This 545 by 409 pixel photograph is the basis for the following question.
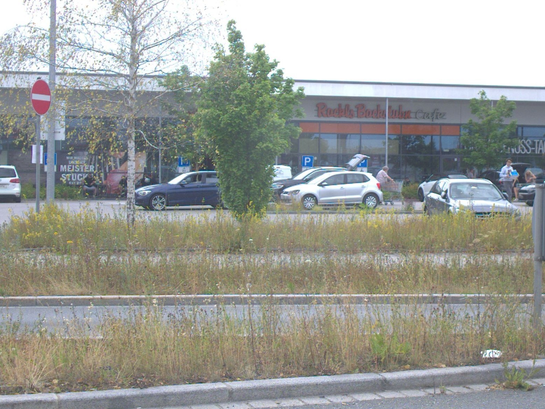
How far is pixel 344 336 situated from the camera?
27.5 feet

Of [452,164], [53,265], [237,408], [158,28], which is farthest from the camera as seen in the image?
[452,164]

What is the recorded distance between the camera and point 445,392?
7.80 m

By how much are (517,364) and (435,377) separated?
773 millimetres

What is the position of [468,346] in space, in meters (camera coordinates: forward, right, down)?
(8.11, 1.33, 0.96)

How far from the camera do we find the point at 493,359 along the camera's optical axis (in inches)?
324

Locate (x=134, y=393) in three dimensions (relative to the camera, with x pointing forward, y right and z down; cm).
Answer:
(727, -84, 114)

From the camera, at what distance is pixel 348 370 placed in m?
7.93

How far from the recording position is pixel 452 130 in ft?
236

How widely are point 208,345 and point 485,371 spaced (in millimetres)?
1888

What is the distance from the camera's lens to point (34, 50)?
816 inches

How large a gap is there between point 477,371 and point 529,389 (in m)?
0.38

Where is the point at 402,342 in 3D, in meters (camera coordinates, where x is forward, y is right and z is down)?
(8.13, 0.88, 0.93)

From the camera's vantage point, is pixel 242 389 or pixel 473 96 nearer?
pixel 242 389

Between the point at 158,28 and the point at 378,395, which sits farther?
the point at 158,28

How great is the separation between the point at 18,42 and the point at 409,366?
1431 cm

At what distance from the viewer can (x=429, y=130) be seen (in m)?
71.6

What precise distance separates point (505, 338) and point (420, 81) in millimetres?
58487

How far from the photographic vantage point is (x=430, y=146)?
7875 centimetres

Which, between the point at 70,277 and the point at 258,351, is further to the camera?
the point at 70,277

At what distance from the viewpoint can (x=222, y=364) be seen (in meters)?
7.78

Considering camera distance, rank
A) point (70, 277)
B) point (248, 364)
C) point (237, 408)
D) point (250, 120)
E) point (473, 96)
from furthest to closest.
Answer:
point (473, 96) → point (250, 120) → point (70, 277) → point (248, 364) → point (237, 408)

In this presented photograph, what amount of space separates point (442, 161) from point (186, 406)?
7040 centimetres
